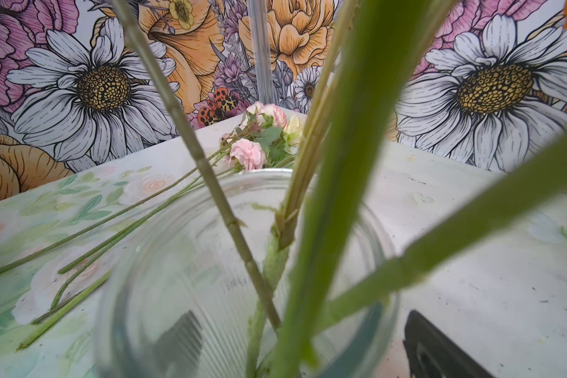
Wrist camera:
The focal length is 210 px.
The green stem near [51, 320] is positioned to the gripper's left.
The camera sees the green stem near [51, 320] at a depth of 237 millimetres.
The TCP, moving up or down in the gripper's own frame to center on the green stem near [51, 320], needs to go 130 millimetres down.
